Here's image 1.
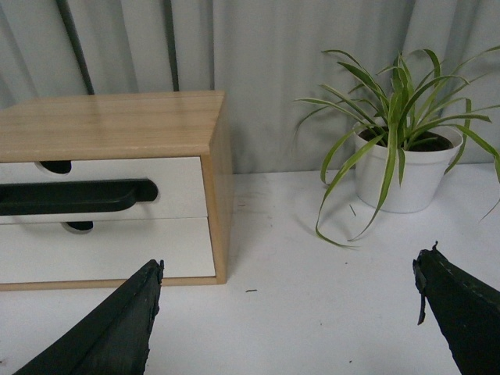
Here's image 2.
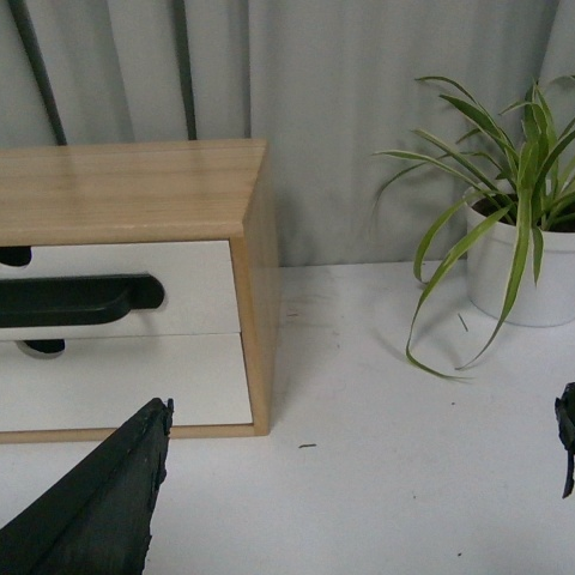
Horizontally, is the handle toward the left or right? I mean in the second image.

left

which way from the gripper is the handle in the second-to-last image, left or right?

left

